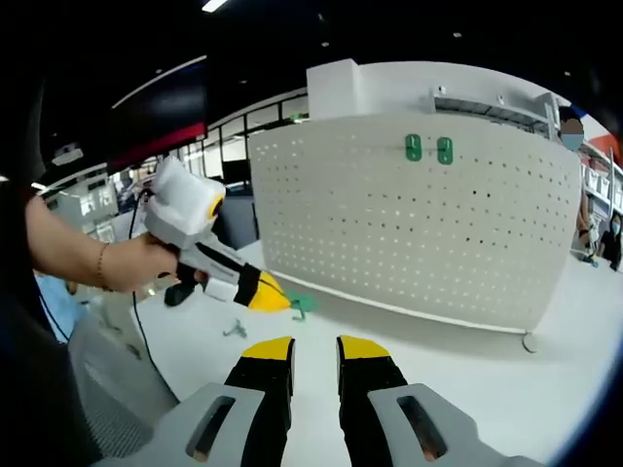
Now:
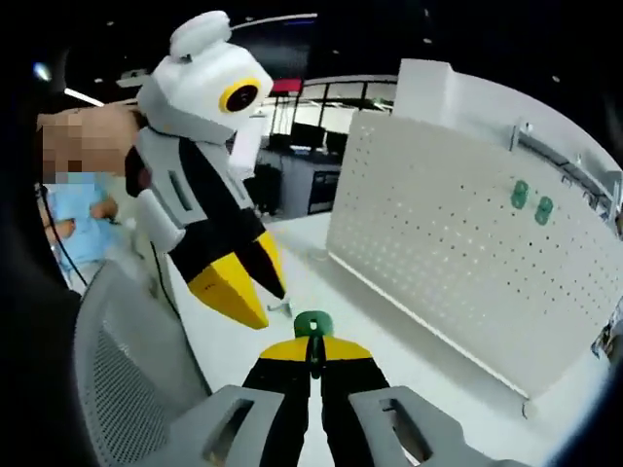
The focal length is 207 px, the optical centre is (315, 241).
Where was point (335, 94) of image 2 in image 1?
[253, 123]
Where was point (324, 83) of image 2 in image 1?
[240, 115]
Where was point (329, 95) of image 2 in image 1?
[249, 126]
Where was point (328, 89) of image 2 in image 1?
[247, 120]
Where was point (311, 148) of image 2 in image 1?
[244, 182]
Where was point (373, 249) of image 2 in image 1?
[303, 252]
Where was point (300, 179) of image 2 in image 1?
[239, 214]
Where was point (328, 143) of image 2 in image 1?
hidden
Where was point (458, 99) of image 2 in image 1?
[368, 89]
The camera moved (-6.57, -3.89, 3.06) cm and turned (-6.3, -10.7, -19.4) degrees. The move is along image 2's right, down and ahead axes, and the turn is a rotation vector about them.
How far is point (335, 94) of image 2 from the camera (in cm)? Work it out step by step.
In image 1: (253, 123)
Lens distortion: too large to triangulate
Estimated depth ~ 363.1 cm
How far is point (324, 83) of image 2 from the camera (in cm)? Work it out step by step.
In image 1: (240, 115)
Lens distortion: too large to triangulate
Estimated depth ~ 370.1 cm
